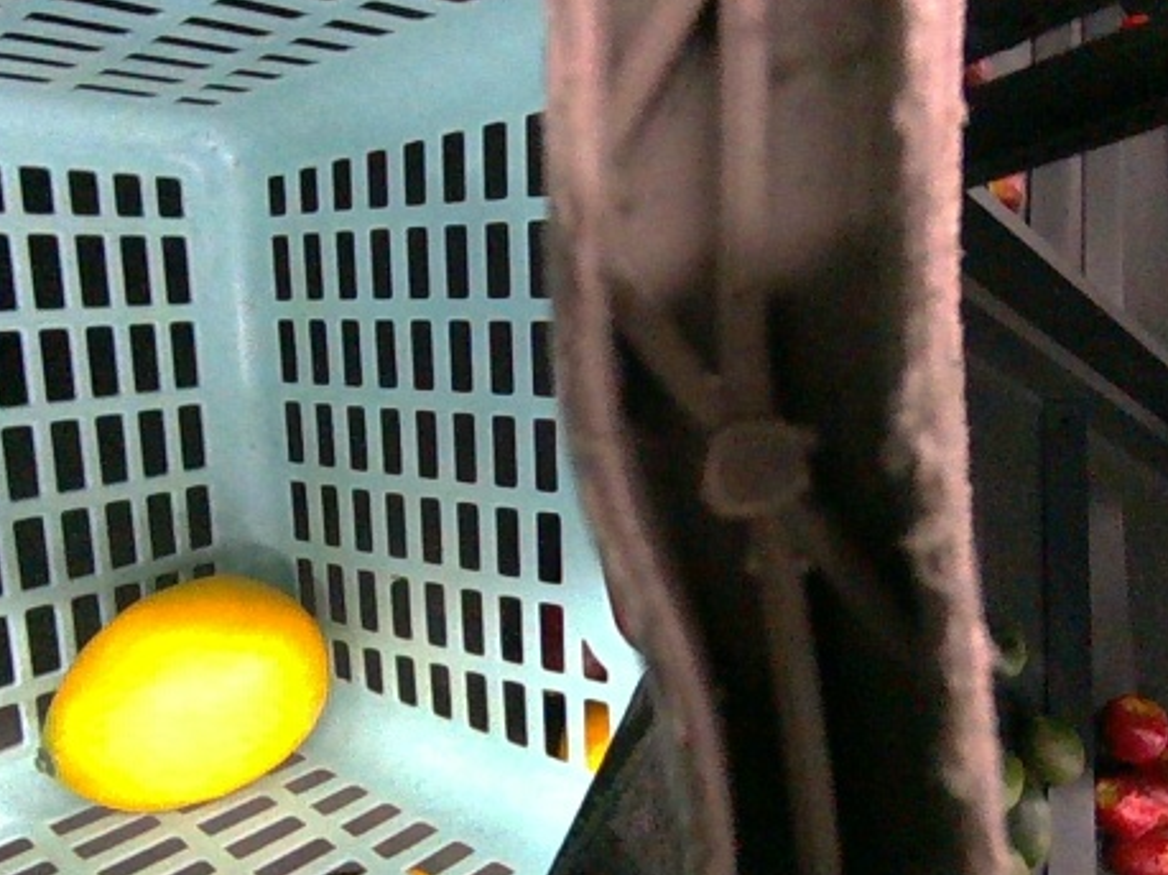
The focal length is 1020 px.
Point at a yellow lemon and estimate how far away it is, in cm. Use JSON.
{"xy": [184, 687], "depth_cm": 28.6}
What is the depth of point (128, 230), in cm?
30.4
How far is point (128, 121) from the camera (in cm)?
30.0
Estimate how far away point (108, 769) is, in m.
0.284
